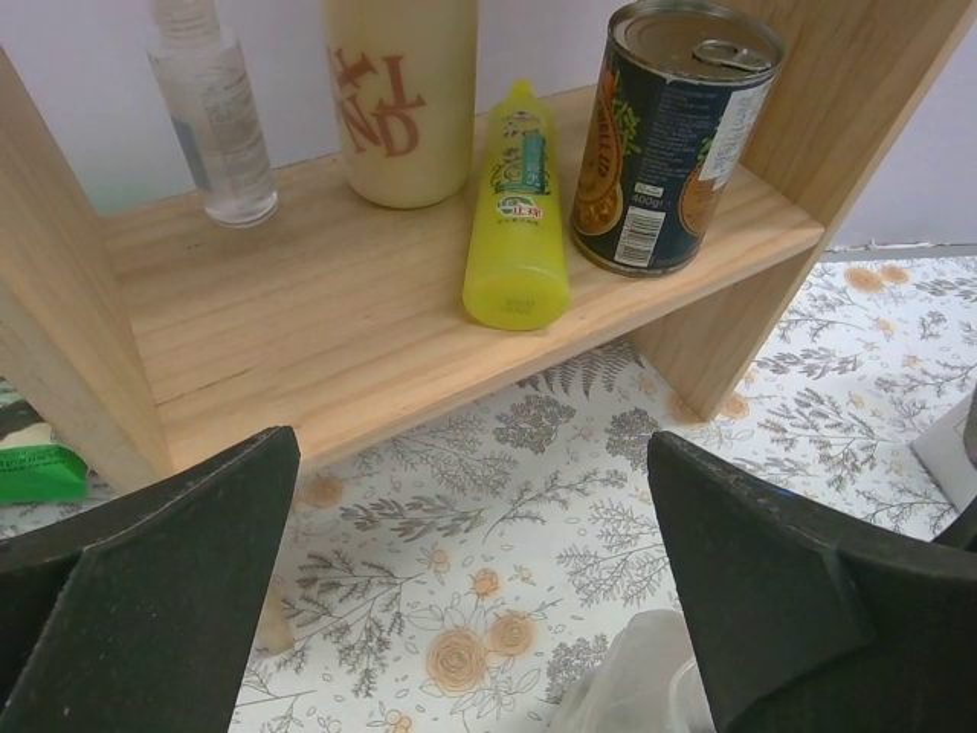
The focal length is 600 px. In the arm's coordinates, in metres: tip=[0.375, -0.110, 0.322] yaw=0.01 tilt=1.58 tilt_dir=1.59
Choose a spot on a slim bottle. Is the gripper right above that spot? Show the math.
Slim bottle: at (194, 54)
Spot straight below the gripper: (442, 704)
Error right in the image ≈ -0.125 m
Error up in the image ≈ 0.190 m
Image right, in the arm's axes = (cos(yaw), sin(yaw)) = (cos(0.01), sin(0.01)) = (1.000, 0.010)
Image up, in the arm's axes = (-sin(yaw), cos(yaw)) = (-0.010, 1.000)
Move = error right × image right + error up × image up = -0.125 × (1.000, 0.010) + 0.190 × (-0.010, 1.000) = (-0.127, 0.189) m
New position = tip + move = (0.375, -0.110) + (-0.127, 0.189) = (0.248, 0.079) m
Length of the move = √((-0.127)² + 0.189²) = 0.228 m
Lined up (within 0.02 m)? 0.228 ≥ 0.02, so no
